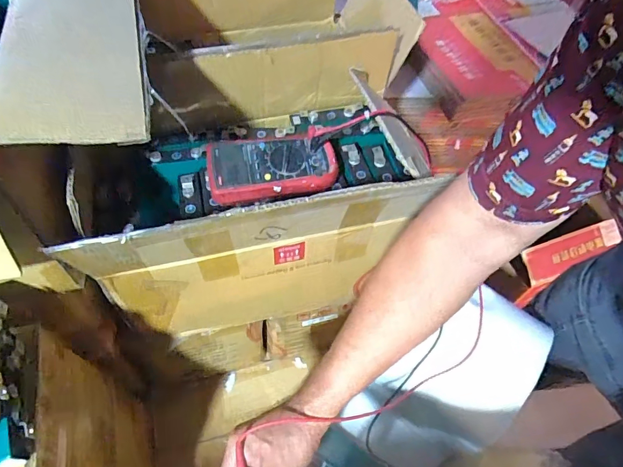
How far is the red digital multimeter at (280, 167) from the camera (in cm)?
57.0
